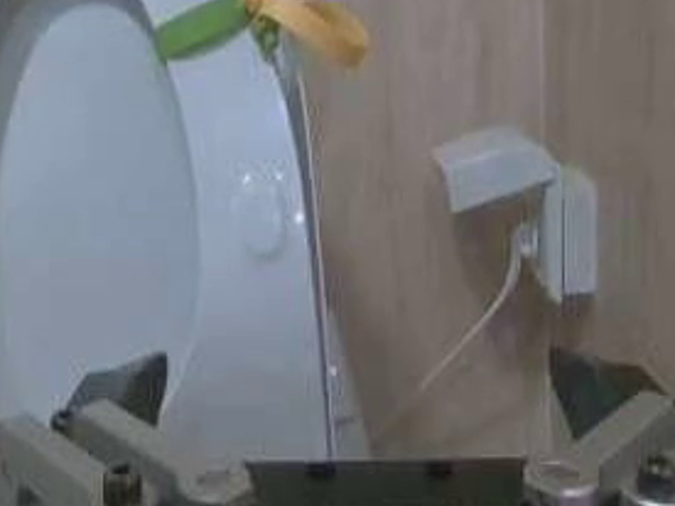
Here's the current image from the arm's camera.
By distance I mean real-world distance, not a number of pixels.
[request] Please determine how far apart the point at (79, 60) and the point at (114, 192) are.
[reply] approximately 3.3 inches
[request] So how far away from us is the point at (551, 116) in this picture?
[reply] approximately 36.6 inches
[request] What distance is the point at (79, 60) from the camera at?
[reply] approximately 24.7 inches
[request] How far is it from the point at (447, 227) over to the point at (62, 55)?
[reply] approximately 19.5 inches
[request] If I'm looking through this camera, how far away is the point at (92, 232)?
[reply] approximately 24.9 inches
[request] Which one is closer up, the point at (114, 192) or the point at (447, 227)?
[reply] the point at (114, 192)
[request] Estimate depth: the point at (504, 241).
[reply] approximately 38.0 inches
